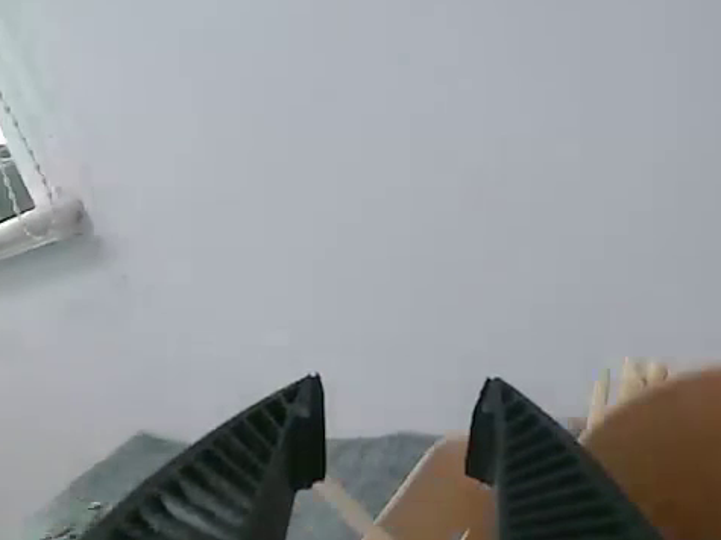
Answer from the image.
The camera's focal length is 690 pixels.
**Who is nearer to the camera, pixel (494, 352) or pixel (88, 113)?**
pixel (494, 352)

**Taking 38 inches as the threshold, is pixel (198, 386) beyond it from the camera? Reply YES or NO.**
NO

**If I'm looking through this camera, how far away is pixel (111, 387)? Roughly is fine.**
33 inches

